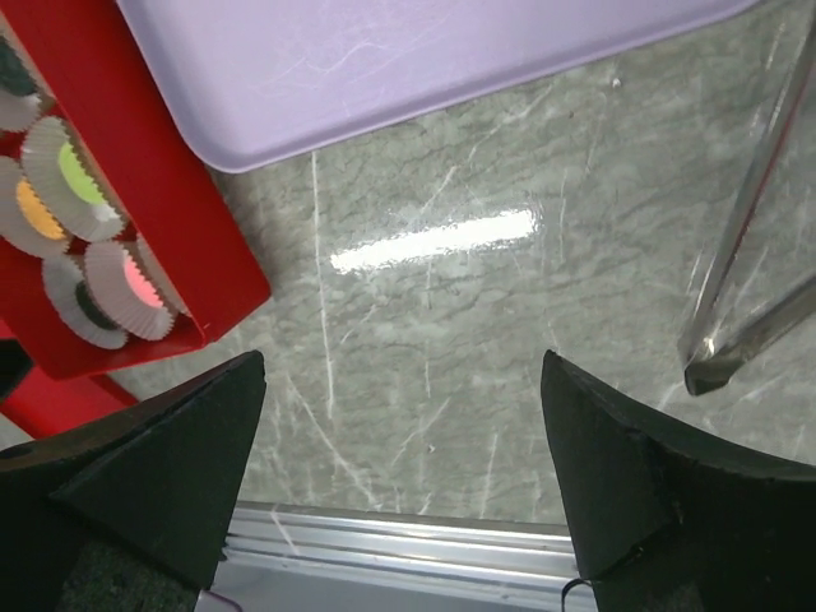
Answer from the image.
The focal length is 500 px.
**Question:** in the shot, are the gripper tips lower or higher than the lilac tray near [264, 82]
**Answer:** lower

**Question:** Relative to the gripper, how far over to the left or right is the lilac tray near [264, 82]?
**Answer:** 7.9 centimetres to the left

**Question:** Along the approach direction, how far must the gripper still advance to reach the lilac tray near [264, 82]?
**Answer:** around 18.4 centimetres

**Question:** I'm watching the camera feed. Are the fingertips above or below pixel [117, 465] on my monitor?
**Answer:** above

